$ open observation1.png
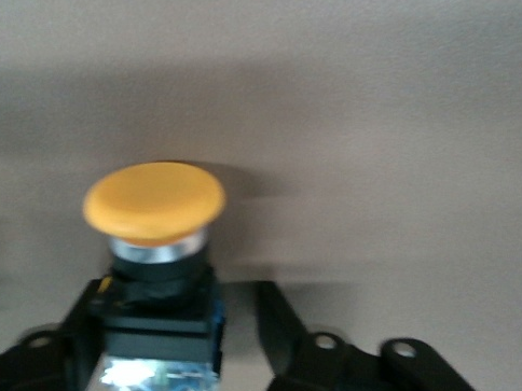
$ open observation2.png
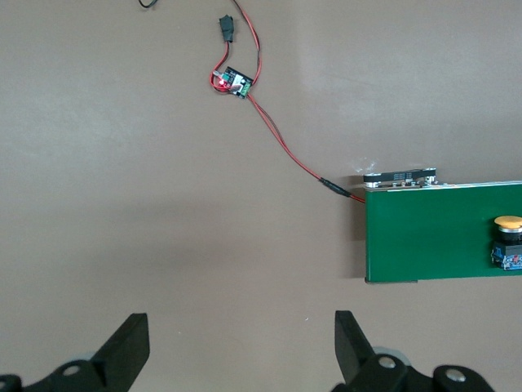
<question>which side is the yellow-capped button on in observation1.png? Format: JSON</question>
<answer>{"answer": "left"}</answer>
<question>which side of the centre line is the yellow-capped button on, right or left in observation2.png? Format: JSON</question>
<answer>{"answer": "right"}</answer>
